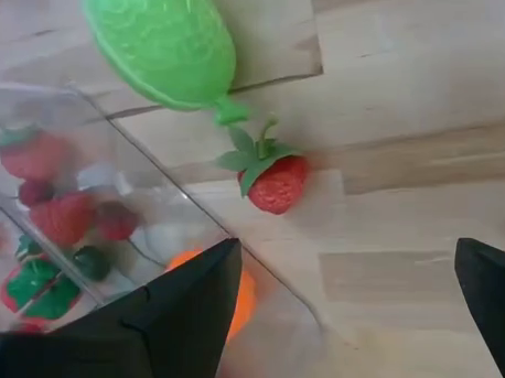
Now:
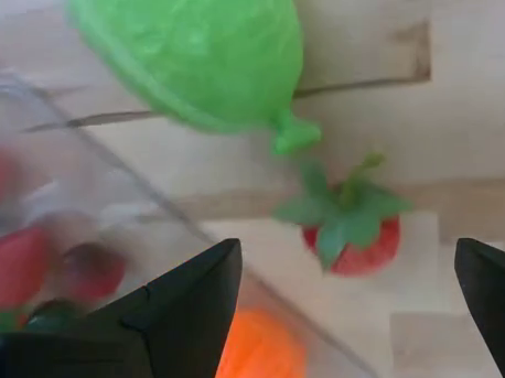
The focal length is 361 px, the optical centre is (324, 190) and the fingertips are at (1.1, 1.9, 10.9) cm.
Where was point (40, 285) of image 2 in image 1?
[83, 234]
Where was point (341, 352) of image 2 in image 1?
[286, 287]
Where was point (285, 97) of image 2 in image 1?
[222, 85]
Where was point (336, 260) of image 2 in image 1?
[250, 191]
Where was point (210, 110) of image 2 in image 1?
[170, 94]
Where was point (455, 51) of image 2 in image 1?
[336, 53]
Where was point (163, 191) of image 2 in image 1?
[162, 163]
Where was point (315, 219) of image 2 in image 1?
[243, 167]
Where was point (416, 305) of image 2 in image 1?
[336, 245]
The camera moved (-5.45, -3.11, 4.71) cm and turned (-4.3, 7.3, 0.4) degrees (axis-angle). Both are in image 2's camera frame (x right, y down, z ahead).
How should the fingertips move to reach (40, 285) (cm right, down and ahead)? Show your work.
Same point in image 1: (83, 234)
Lens distortion: small
Without the rotation = (83, 234) rotated by (4.3, -7.3, -0.4) degrees = (12, 212)
Shift in y = 212 - 285 = -73 px
Pixels from centre = 212 - 190 = 22 px
Depth = (focal length · move down - pixels from centre · move ahead) / shift = (361 · (-3.11) - 22 · 4.71) / (-73) = (-1122.71 - 103.62) / (-73) = -1226.33 / (-73) = 16.8 cm
Right of the camera ≈ -13.5 cm
Down from the camera ≈ 4.5 cm
Offset = (right, down, depth) - fingertips = (-13.5, 4.5, 16.8) - (1.1, 1.9, 10.9) = (-14.6, 2.6, 5.9) cm
Is that point where the fingertips would close? no
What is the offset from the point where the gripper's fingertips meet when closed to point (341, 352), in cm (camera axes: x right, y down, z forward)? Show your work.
Same point in image 1: (286, 287)
Lens distortion: small
Without the rotation = (286, 287) rotated by (4.3, -7.3, -0.4) degrees = (240, 261)
Shift in x = 240 - 341 = -101 px
Pixels from centre = 240 - 324 = -84 px
Depth = (focal length · move right - pixels from centre · move ahead) / shift = (361 · (-5.45) - (-84) · 4.71) / (-101) = (-1967.45 - (-395.64)) / (-101) = -1571.81 / (-101) = 15.6 cm
Right of the camera = (x - centre x) · depth / focal length = (341 - 324) · 15.6 / 361 = 0.7 cm
Down from the camera = (y - centre y) · depth / focal length = (352 - 190) · 15.6 / 361 = 7.0 cm
Offset = (right, down, depth) - fingertips = (0.7, 7.0, 15.6) - (1.1, 1.9, 10.9) = (-0.4, 5.1, 4.7) cm
Is that point where the fingertips would close? no
